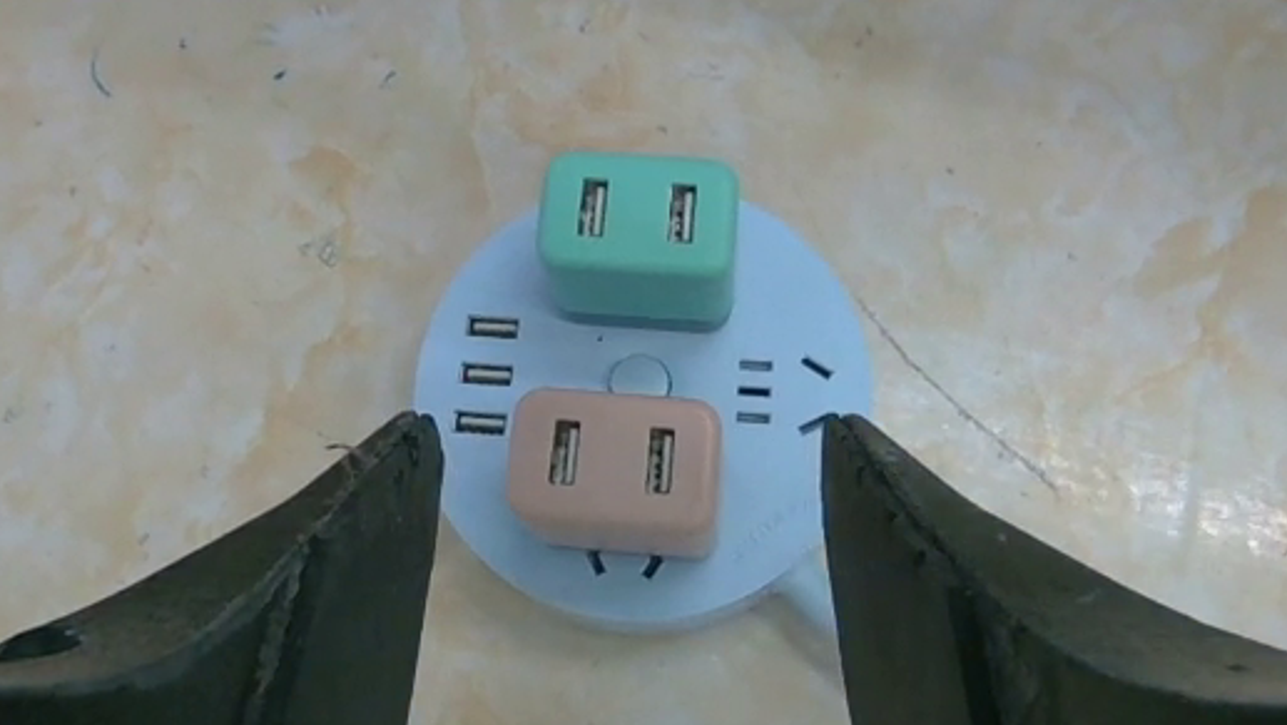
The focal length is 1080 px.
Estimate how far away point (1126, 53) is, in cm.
31.1
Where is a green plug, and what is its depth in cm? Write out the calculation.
Position in the image: (636, 213)
Opposite edges: (537, 233), (736, 246)
Apparent span = √((736 − 537)² + (246 − 233)²) = 199 px
Real span ≈ 4.0 cm
Distance = focal length × real span / apparent span = 1080 × 4.0 / 199 = 21.7 cm
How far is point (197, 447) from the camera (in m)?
0.286
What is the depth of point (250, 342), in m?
0.296
